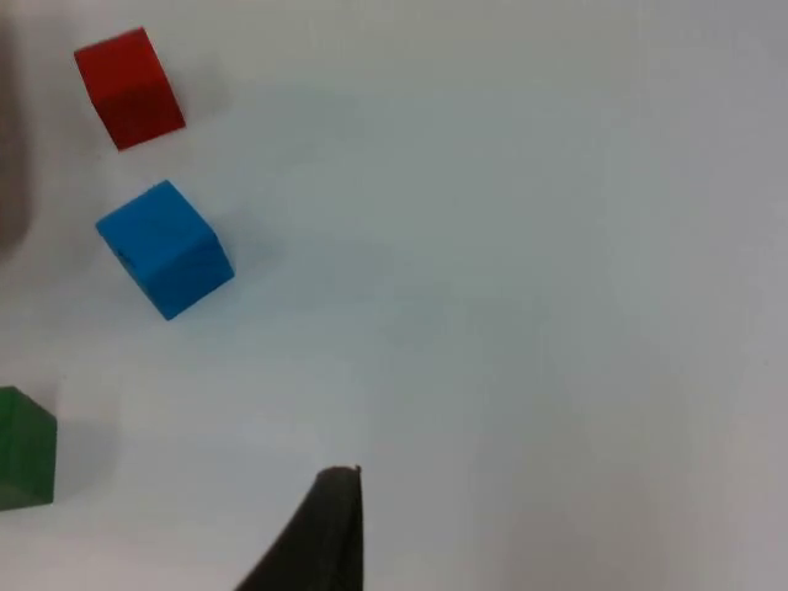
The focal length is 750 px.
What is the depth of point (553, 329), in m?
0.43
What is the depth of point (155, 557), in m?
0.38
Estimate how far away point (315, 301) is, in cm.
44.9
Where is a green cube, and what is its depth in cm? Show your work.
Position in the image: (28, 427)
Edge pixels: (28, 398), (28, 506)
Size in pixels = 506 - 398 = 108 px
True size ≈ 5.6 cm
Depth = focal length × true size / size in pixels = 750 × 5.6 / 108 = 38.9 cm
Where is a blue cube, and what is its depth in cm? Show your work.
Position in the image: (165, 245)
Edge pixels: (133, 200), (203, 296)
Size in pixels = √((203 - 133)² + (296 - 200)²) = 119 px
True size ≈ 6.7 cm
Depth = focal length × true size / size in pixels = 750 × 6.7 / 119 = 42.2 cm
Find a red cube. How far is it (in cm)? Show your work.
Position in the image: (121, 70)
Edge pixels: (94, 104), (165, 74)
Size in pixels = √((165 - 94)² + (104 - 74)²) = 77 px
True size ≈ 4.8 cm
Depth = focal length × true size / size in pixels = 750 × 4.8 / 77 = 46.8 cm
